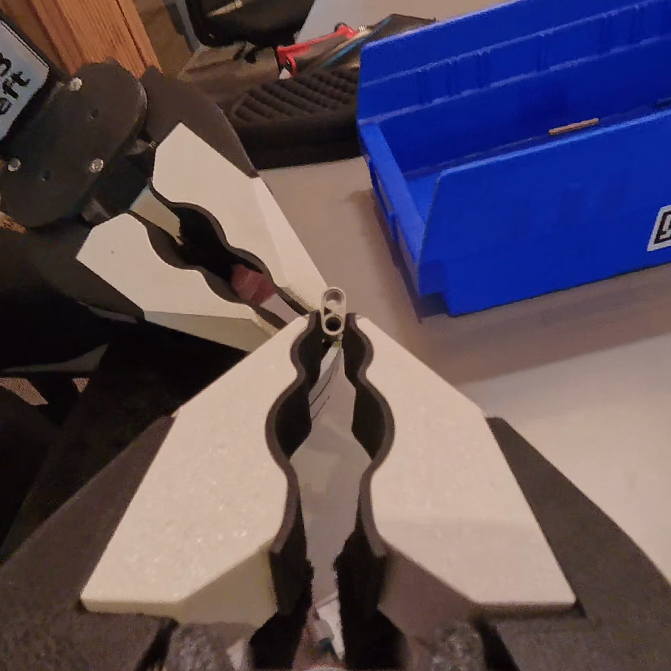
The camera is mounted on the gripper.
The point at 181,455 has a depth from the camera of 8.4 cm.
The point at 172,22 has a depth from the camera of 380.8 cm.
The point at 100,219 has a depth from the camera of 19.0 cm.
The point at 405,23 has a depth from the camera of 72.7 cm.
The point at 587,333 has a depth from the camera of 28.2 cm.
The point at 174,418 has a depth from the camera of 9.2 cm.
